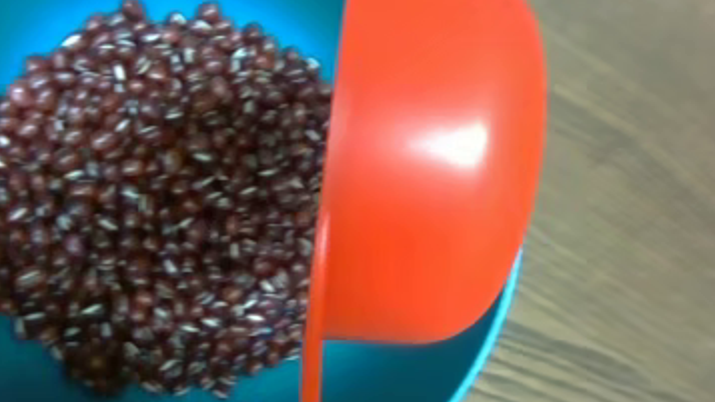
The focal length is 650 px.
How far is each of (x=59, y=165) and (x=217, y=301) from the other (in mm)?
62

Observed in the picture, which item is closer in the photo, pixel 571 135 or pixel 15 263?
pixel 15 263

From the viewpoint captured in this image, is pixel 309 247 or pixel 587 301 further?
pixel 587 301

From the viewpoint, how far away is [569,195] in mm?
311

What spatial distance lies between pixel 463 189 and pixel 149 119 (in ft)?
0.42

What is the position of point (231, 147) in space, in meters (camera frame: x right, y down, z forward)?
(-0.040, -0.017, 0.203)

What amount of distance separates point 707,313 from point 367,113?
11.99 inches

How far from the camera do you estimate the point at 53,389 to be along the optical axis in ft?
0.59

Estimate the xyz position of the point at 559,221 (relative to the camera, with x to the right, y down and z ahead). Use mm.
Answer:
(94, 10, 308)

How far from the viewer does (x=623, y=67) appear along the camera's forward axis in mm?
326

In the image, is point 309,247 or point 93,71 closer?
point 93,71

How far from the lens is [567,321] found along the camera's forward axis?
12.05 inches

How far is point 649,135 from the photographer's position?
1.078 feet

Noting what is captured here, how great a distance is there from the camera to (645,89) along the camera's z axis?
32.9 centimetres

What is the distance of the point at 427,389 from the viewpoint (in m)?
0.18

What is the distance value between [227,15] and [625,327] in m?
0.23

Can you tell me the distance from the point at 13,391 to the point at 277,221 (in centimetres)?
9.1

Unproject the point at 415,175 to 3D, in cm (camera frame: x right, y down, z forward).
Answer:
(0.8, -0.4, 9.5)

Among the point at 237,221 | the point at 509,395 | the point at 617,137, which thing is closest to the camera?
the point at 237,221

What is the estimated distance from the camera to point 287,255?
0.692 feet

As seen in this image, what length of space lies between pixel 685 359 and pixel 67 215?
0.30 metres

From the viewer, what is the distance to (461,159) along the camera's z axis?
0.10 metres

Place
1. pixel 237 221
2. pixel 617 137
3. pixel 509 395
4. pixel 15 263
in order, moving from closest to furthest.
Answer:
pixel 15 263, pixel 237 221, pixel 509 395, pixel 617 137
